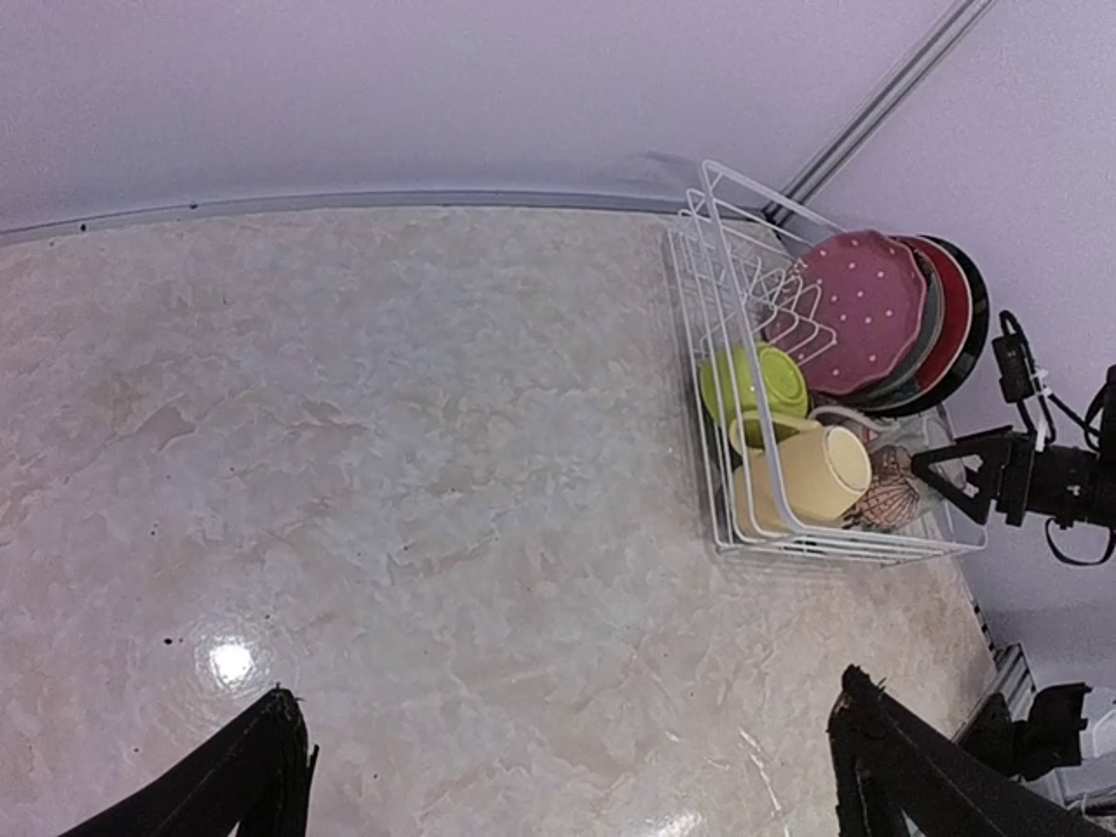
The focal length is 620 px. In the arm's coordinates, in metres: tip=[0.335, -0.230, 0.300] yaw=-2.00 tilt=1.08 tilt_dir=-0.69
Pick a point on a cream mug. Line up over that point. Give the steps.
Cream mug: at (827, 466)
Where the gripper would land: (357, 748)
Offset right in the image ≈ 0.292 m
Offset up in the image ≈ 0.189 m
Image right, in the arm's axes = (cos(yaw), sin(yaw)) = (cos(-2.00), sin(-2.00)) = (-0.416, -0.909)
Image up, in the arm's axes = (-sin(yaw), cos(yaw)) = (0.909, -0.416)
Move = offset right × image right + offset up × image up = 0.292 × (-0.416, -0.909) + 0.189 × (0.909, -0.416) = (0.050, -0.344) m
Goal = tip + move = (0.335, -0.230) + (0.050, -0.344) = (0.385, -0.574) m
Length of the move = √(0.050² + (-0.344)²) = 0.348 m
Lined up before the move (within 0.02 m)? 0.348 ≥ 0.02, so no
